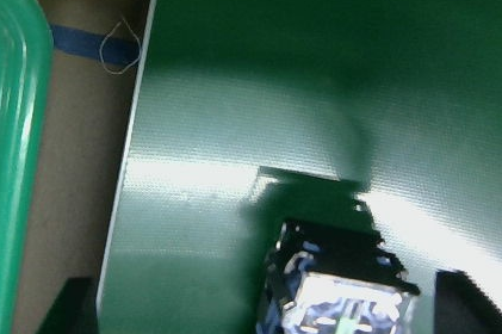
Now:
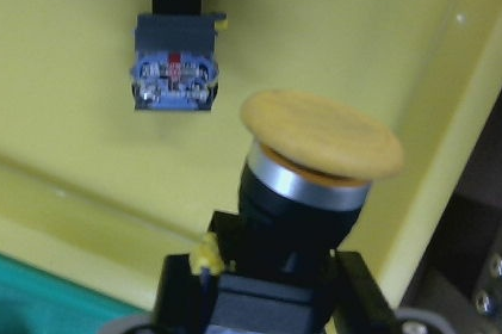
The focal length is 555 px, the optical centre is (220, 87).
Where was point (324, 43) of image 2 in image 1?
out of view
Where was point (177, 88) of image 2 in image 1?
out of view
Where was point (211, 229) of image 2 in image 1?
moved
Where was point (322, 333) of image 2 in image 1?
moved
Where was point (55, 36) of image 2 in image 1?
out of view
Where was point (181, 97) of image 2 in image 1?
out of view
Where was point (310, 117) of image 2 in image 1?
out of view
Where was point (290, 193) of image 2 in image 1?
out of view
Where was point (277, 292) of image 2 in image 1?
moved
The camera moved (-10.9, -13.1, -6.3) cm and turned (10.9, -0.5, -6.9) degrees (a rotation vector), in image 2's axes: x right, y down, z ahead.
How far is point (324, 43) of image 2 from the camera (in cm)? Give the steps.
Match in image 1: out of view, so can't triangulate
Depth by eye ≈ 25.6 cm
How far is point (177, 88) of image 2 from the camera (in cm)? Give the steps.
Match in image 1: out of view, so can't triangulate
Depth by eye ≈ 22.7 cm
